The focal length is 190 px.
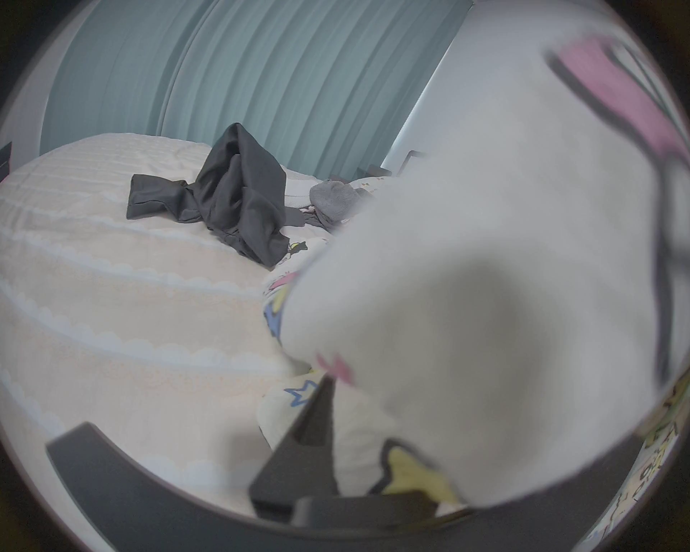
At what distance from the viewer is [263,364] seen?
128 millimetres

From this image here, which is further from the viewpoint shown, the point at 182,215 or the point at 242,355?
the point at 182,215

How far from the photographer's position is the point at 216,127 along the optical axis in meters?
0.871

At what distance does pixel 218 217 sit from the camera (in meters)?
0.198

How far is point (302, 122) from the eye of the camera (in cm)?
104.4

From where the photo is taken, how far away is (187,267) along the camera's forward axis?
158 mm

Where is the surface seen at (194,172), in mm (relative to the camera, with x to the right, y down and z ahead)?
(-376, -261, 355)

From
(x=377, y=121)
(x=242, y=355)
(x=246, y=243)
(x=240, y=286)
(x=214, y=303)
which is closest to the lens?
(x=242, y=355)

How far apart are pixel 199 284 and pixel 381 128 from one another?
169.6 centimetres

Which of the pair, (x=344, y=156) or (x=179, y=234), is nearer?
(x=179, y=234)

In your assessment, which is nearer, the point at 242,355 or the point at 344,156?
the point at 242,355

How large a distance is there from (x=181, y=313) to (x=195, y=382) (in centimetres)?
6.2

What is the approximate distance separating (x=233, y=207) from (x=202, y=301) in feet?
0.410

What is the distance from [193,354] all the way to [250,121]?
1.450 m

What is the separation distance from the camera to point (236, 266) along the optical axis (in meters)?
0.196

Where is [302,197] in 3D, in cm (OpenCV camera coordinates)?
(-9.6, -18.4, 41.3)

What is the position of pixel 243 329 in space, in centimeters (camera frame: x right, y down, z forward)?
(-8.5, 4.6, 14.3)

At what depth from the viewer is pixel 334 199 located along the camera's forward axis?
42.2 cm

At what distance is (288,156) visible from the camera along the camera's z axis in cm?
117.1

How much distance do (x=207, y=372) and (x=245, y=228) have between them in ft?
0.512

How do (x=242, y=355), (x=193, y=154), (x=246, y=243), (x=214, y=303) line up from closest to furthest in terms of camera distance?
(x=242, y=355) → (x=214, y=303) → (x=246, y=243) → (x=193, y=154)

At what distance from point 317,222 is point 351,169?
4.322 feet

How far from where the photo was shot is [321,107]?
1.019 m
